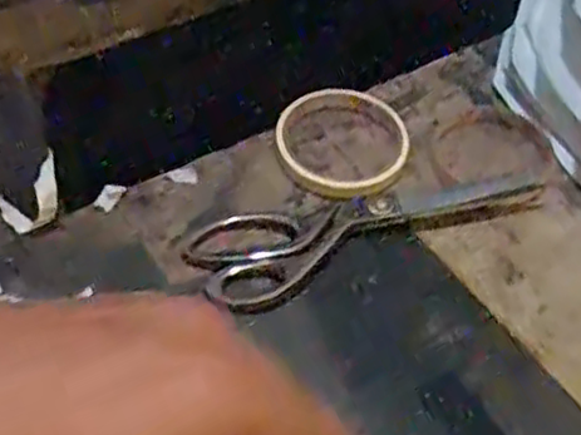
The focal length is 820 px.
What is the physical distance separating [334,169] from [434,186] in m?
0.067

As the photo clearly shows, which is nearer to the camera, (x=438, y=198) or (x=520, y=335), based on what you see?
(x=520, y=335)

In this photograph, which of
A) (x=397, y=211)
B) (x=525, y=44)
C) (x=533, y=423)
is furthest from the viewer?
(x=525, y=44)

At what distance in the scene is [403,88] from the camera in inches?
23.99

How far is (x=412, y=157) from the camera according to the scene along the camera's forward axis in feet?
1.812

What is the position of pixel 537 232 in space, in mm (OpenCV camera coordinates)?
(157, 10, 520)

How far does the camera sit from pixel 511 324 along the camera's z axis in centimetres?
47.0

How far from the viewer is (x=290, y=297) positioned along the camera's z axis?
0.468m

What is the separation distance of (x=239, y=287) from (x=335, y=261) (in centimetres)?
6.0

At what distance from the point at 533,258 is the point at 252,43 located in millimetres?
274

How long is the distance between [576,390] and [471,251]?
0.106 metres

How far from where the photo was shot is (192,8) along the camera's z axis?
23.54 inches

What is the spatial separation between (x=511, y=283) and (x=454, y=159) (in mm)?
103

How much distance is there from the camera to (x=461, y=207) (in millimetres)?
525

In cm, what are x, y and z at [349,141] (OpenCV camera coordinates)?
(4.1, -5.3, 56.4)

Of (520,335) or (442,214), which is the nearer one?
(520,335)

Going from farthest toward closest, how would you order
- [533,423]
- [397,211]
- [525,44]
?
[525,44]
[397,211]
[533,423]

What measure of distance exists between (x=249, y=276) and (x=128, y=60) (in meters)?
0.222

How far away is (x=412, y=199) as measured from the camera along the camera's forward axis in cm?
52.5

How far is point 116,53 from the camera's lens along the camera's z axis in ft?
1.982

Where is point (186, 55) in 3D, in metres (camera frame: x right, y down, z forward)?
(-0.079, -0.123, 0.624)

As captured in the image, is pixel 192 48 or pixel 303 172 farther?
pixel 192 48

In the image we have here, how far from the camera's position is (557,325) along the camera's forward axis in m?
0.475
